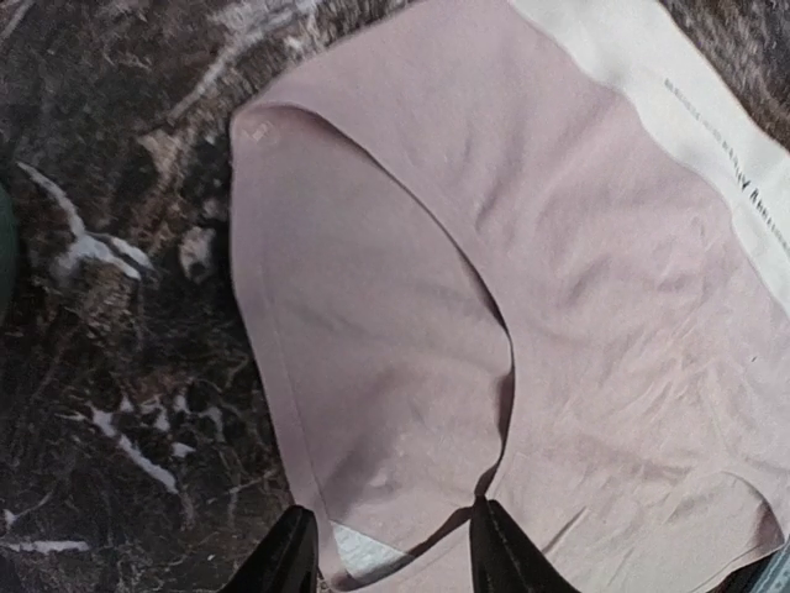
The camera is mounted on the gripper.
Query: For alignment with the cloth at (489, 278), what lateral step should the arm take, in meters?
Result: right 0.030 m
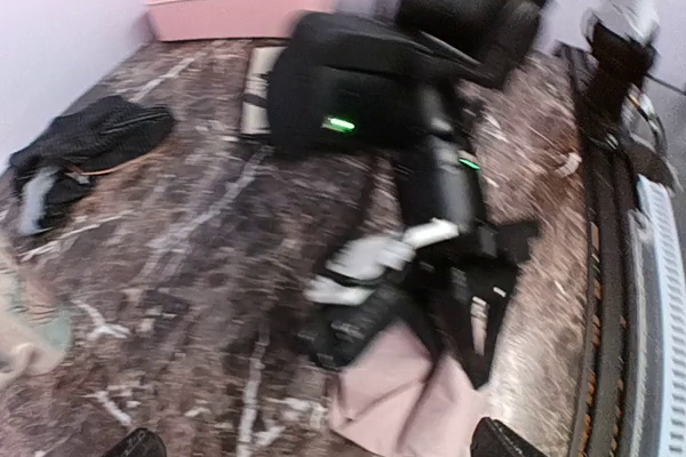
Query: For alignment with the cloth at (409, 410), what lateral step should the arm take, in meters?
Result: right 0.063 m
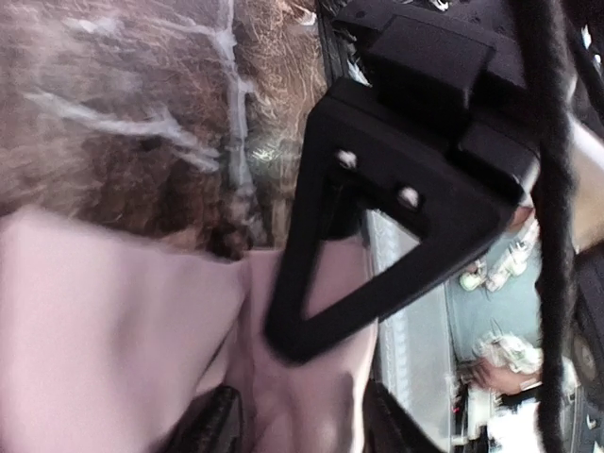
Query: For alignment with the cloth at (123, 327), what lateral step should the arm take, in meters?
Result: left 0.046 m
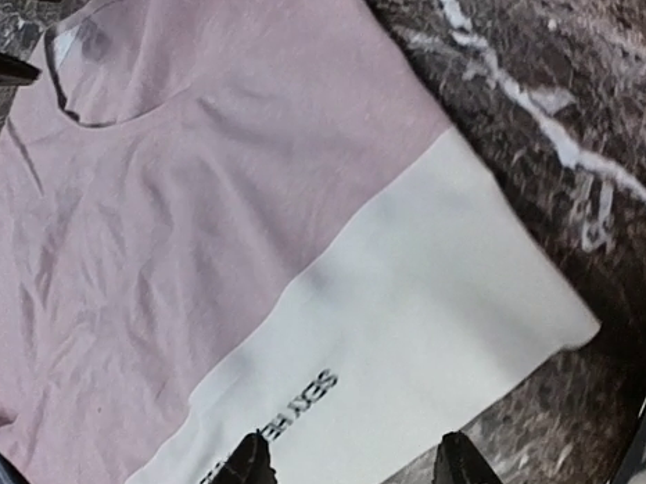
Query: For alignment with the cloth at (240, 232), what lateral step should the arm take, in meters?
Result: left 0.041 m
